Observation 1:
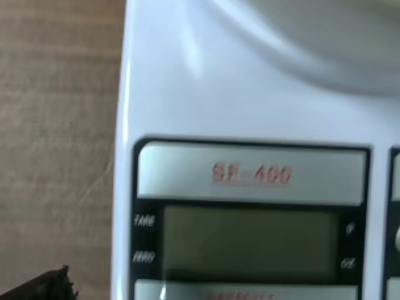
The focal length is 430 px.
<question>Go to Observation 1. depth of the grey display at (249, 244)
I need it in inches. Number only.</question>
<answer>4.8</answer>
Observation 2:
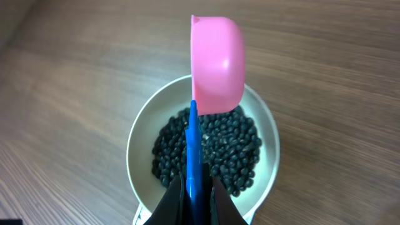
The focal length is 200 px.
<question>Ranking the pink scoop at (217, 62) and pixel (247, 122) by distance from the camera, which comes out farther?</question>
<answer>pixel (247, 122)</answer>
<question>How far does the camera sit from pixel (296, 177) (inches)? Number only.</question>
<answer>10.3</answer>
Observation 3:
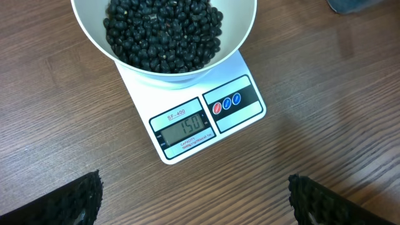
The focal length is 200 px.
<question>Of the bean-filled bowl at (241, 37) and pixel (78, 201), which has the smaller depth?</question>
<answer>pixel (78, 201)</answer>
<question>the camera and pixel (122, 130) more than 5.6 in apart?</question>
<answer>yes</answer>
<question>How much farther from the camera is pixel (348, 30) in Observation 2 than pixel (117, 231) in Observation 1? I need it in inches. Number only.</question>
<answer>6.6</answer>
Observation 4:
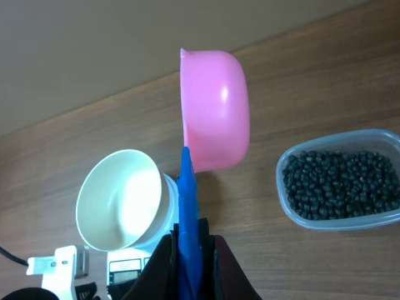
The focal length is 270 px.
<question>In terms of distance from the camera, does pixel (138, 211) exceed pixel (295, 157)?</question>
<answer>yes</answer>
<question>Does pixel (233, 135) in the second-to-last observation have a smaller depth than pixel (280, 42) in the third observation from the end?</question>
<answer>yes</answer>
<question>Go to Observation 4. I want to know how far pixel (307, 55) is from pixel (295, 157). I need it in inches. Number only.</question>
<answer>9.9</answer>
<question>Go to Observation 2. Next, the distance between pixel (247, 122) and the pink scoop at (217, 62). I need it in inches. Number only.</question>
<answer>5.4</answer>
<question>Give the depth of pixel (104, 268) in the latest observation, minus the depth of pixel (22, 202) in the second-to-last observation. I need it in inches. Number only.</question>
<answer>10.6</answer>
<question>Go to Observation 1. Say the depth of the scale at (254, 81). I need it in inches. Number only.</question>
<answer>4.8</answer>
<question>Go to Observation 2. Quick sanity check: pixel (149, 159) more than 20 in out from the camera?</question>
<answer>no</answer>
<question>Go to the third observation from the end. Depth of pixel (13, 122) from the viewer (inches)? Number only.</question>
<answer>19.7</answer>
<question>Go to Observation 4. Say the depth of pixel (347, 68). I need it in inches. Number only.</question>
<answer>18.9</answer>
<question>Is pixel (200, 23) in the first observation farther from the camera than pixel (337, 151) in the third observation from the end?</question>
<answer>no</answer>
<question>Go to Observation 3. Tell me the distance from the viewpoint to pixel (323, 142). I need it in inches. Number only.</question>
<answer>11.6</answer>
